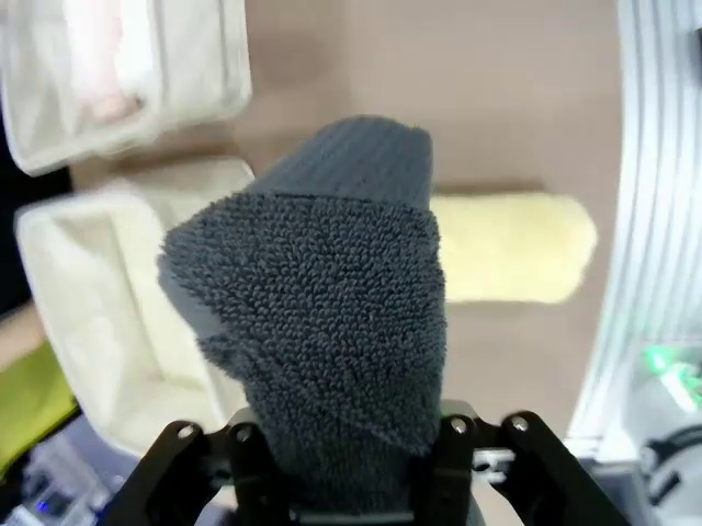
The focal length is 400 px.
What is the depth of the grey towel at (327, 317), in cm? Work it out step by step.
True span ≈ 6.2 cm
Opposite edges: (193, 330), (445, 307)
Apparent span = √((445 − 193)² + (330 − 307)²) = 253 px
Distance from the camera = focal length × true span ÷ apparent span = 400 × 6.2 ÷ 253 = 9.8 cm
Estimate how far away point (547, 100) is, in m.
0.260
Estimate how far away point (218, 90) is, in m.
0.287
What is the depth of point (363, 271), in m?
0.090
